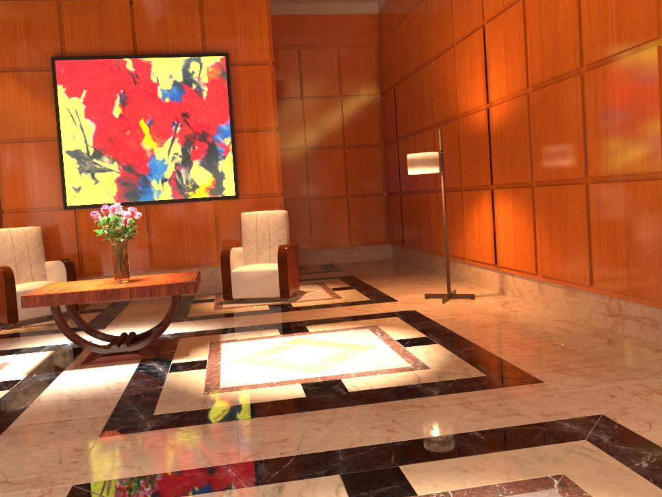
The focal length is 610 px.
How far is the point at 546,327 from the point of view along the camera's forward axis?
4552 mm

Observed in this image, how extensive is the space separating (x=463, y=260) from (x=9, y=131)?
17.7 feet

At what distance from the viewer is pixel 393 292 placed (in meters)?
6.62

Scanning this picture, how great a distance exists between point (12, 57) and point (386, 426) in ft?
20.7

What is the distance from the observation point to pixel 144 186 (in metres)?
7.09

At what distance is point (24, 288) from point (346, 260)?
509 centimetres

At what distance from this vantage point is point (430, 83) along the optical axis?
748 cm

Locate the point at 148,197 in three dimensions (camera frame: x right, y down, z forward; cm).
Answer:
(-215, -60, 710)

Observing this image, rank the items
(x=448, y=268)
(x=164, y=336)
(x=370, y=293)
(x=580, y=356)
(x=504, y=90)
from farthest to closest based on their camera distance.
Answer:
(x=370, y=293), (x=448, y=268), (x=504, y=90), (x=164, y=336), (x=580, y=356)

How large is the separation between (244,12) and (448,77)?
8.42ft

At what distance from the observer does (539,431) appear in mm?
2655

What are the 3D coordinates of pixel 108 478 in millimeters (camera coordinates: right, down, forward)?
(-893, 919, 2466)

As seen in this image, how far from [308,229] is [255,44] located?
3.32m

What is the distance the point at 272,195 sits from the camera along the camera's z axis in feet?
24.4

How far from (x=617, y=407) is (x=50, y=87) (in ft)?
21.7

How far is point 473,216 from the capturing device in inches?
256

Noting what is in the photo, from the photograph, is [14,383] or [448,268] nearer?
[14,383]

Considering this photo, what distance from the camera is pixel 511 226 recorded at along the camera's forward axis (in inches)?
223

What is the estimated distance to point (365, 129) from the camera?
9.77 metres

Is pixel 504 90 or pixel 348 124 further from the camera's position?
pixel 348 124

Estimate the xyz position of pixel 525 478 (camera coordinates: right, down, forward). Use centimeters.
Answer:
(71, 83, 225)

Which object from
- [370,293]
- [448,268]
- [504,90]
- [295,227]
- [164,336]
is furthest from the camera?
[295,227]

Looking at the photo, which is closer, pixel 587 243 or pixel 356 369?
pixel 356 369
